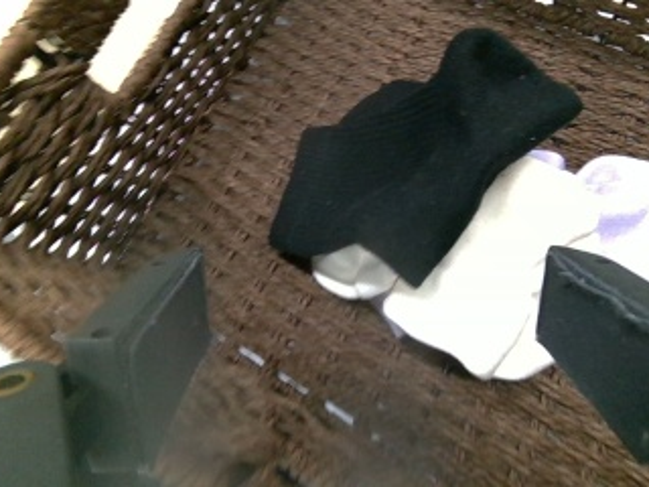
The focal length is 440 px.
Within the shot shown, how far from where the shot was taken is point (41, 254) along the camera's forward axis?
19.9cm

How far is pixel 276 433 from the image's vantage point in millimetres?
163

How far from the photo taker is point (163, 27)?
0.695 ft

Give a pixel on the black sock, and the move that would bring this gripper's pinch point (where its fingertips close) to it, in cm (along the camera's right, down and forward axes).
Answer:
(412, 169), offset (2.0, -3.3, 4.5)

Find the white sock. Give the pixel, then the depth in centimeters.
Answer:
(512,274), 16.6 centimeters

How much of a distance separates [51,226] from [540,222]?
210mm

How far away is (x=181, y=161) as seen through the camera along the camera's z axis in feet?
0.865

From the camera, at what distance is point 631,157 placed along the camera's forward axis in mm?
218

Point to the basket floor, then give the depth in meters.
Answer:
(238, 305), 0.237 meters

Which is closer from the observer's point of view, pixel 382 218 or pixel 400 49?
pixel 382 218

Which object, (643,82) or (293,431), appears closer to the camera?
(293,431)

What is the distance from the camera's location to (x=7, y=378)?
0.064 metres

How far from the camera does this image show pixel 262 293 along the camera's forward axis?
237 millimetres

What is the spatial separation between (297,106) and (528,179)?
14.7cm

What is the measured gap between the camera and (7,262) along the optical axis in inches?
6.80

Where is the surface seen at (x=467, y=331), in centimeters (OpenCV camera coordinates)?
(5.7, 3.5, 17.5)

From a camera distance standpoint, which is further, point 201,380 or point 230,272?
point 230,272

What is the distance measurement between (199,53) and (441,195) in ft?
0.528

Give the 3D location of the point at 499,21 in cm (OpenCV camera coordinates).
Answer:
(10.2, -12.9, 25.1)
